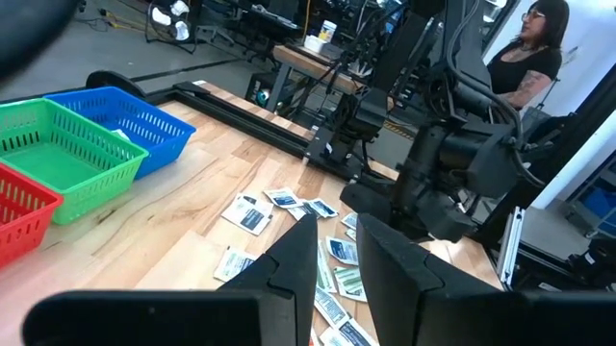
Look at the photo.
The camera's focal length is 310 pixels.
For this photo, is the spot at (234,173) or the spot at (519,329) closer to the camera? Reply in plain English.
=> Comparing how far the spot at (234,173) and the spot at (519,329) are from the camera, the nearer is the spot at (519,329).
For this photo, is the spot at (50,76) or the spot at (201,97) closer to the camera? Reply in plain English.
=> Comparing how far the spot at (50,76) and the spot at (201,97) are from the camera, the nearer is the spot at (201,97).
For this photo, is the spot at (475,36) or the spot at (177,39) closer to the camera? Reply in plain English.
=> Comparing how far the spot at (475,36) and the spot at (177,39) are from the camera, the nearer is the spot at (475,36).
Estimate the camera's range to the spot at (243,45). Use inches. Reply in plain English.
=> The spot at (243,45) lies at roughly 182.8 inches from the camera.
Length of the straight line joining the spot at (50,76) and the spot at (201,97) (inches)? Reply in plain English.
=> Between the spot at (50,76) and the spot at (201,97), the distance is 88.8 inches.
Work out how far the spot at (519,329) is from the spot at (475,36). Use inches. Reply in plain English.
=> The spot at (475,36) lies at a distance from the spot at (519,329) of about 18.2 inches.
